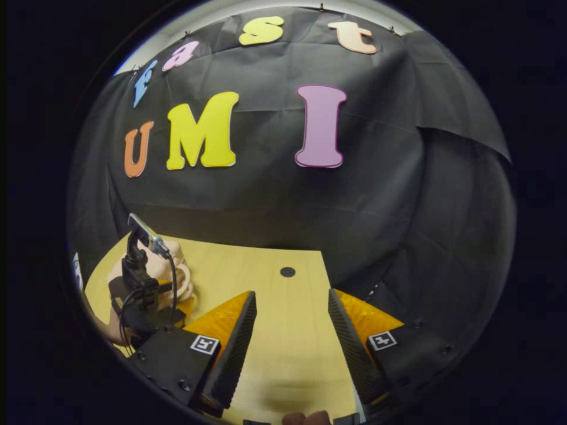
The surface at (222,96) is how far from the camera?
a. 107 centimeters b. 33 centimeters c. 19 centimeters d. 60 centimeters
d
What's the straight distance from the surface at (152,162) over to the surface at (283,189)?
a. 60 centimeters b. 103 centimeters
a
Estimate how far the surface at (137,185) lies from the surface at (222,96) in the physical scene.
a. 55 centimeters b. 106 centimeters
a
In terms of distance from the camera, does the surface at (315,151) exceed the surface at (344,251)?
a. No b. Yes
a
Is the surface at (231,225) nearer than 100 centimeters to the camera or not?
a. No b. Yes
b
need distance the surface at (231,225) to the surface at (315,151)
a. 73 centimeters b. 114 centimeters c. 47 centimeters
c
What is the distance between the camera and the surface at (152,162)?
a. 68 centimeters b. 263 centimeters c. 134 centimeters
a
